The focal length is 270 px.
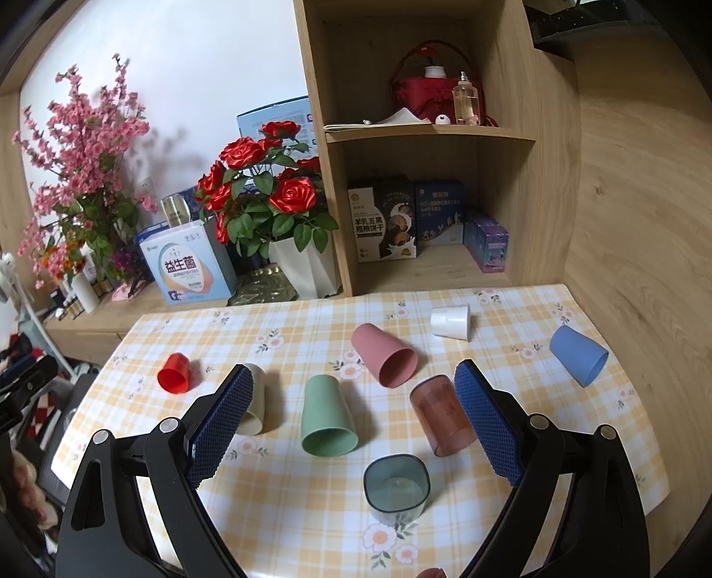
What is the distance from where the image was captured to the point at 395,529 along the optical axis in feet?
0.754

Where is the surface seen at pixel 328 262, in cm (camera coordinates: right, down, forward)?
(-5.2, -7.4, 62.0)

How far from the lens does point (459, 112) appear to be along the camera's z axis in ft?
1.511

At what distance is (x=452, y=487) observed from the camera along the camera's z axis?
261 mm

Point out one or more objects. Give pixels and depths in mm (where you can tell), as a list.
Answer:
- yellow checked tablecloth (289, 498): 276 mm
- dark clear square cup (396, 487)
- wooden wall (632, 199)

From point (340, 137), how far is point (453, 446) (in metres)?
0.510

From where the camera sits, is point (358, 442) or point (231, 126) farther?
point (231, 126)

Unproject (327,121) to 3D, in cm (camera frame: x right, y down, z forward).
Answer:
(-4.6, -34.0, 45.8)

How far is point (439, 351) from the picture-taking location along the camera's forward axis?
458 millimetres

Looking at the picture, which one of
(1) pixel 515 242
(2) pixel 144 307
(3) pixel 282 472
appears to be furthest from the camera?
(2) pixel 144 307

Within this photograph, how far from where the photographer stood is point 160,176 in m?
0.817

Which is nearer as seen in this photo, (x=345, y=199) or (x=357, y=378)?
(x=357, y=378)

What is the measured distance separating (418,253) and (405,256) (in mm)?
51

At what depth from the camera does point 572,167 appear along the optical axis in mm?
390

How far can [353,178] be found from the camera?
2.626 feet

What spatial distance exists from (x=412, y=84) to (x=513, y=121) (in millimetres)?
258

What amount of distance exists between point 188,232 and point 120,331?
0.520 meters

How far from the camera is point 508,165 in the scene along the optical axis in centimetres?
53.2
